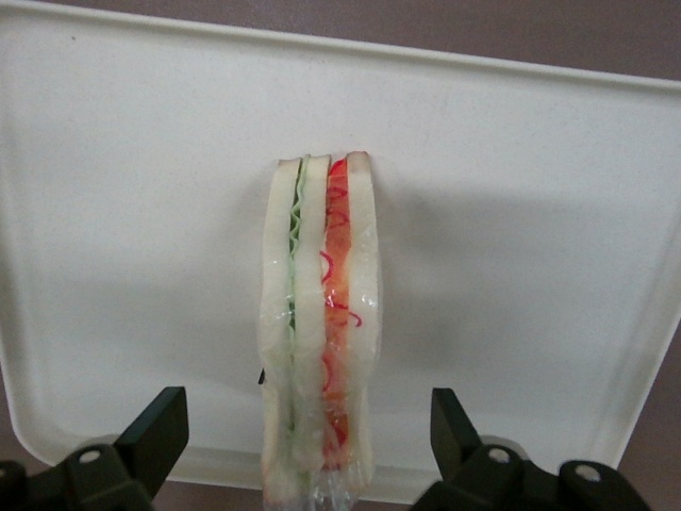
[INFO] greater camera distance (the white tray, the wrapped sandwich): white tray
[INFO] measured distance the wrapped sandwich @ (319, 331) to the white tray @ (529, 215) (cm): 13
